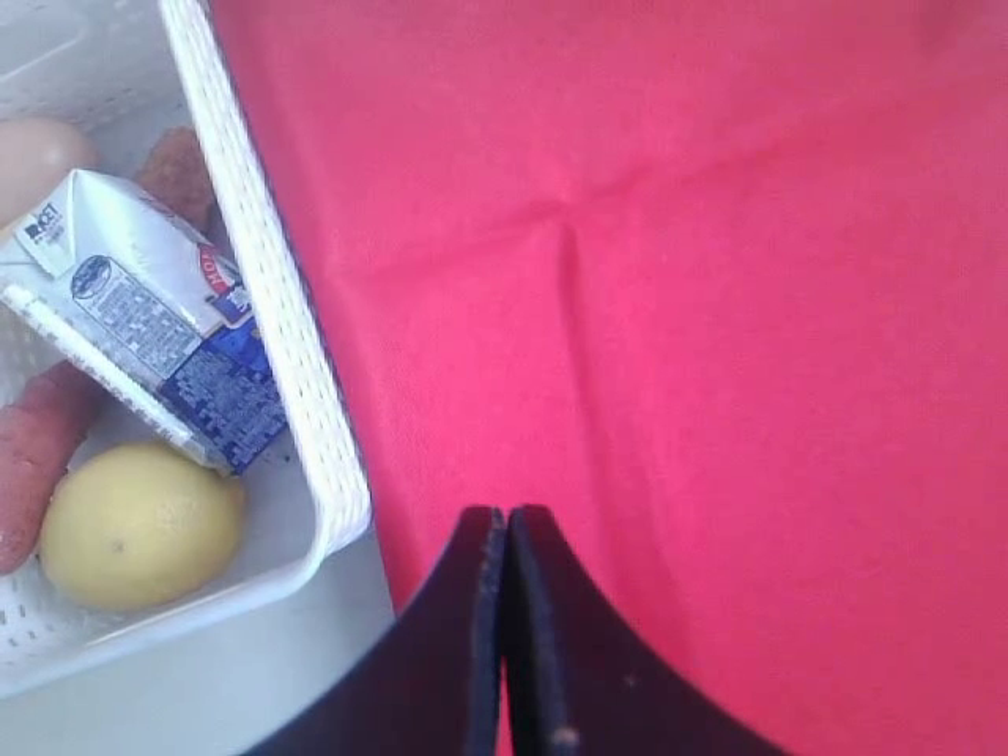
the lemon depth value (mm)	247
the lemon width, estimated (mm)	60
